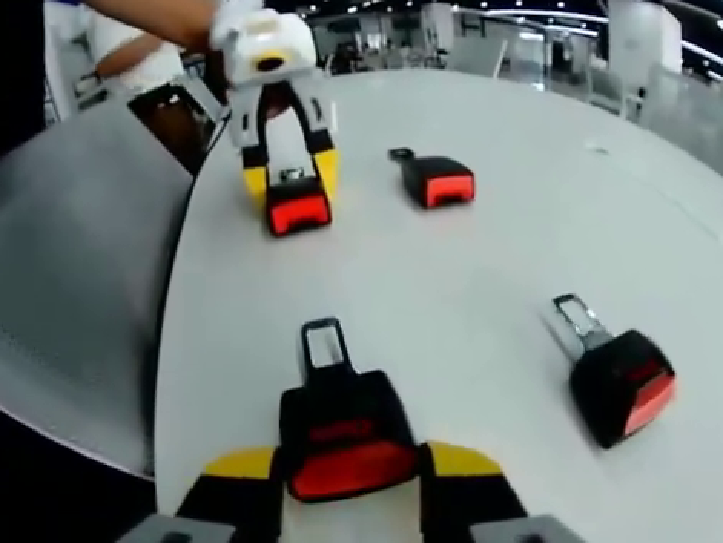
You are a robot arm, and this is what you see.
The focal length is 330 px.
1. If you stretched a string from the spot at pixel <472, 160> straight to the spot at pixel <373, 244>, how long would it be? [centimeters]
20.8 cm.
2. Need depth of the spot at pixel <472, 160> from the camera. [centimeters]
36.0 cm.
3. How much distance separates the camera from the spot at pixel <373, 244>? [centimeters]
24.0 cm.
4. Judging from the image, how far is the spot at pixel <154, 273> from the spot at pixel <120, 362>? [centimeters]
11.4 cm.
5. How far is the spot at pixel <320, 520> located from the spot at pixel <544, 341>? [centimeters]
14.5 cm.
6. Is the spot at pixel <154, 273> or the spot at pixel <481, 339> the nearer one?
The spot at pixel <481, 339>.
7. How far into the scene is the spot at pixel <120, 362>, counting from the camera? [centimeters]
16.4 cm.
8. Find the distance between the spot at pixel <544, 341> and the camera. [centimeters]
15.8 cm.
